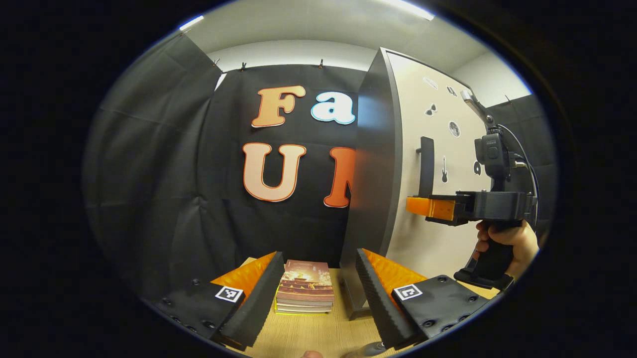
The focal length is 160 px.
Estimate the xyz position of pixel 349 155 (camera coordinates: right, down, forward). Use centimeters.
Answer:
(15.0, -13.7, 72.1)

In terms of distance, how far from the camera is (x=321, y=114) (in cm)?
75.4

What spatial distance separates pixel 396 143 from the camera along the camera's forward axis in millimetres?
271

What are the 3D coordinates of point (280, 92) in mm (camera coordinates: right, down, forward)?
(-205, -566, 752)

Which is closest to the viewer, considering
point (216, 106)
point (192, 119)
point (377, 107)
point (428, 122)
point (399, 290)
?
point (399, 290)

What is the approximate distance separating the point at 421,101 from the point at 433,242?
363mm

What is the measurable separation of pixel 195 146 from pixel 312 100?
0.690 metres

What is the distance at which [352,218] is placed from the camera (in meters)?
0.537

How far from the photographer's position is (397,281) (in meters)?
0.076

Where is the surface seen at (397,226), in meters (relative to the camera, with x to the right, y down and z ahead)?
(0.153, 0.099, 0.264)

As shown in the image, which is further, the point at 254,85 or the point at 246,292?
the point at 254,85

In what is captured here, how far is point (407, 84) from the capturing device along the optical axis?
26.4 centimetres

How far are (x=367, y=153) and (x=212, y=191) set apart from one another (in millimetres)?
751

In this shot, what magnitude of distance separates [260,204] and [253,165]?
8.60 inches

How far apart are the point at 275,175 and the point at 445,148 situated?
2.199 ft

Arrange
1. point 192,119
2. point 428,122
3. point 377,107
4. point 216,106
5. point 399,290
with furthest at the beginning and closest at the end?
point 216,106 > point 192,119 > point 377,107 > point 428,122 > point 399,290

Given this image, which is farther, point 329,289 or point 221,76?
point 221,76

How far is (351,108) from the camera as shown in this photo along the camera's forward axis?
2.501 feet

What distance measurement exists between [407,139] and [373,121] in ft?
0.589

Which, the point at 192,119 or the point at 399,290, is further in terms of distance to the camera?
the point at 192,119

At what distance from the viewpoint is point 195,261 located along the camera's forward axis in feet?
1.822

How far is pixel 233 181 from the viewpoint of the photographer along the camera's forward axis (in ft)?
2.402

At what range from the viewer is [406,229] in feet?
0.864
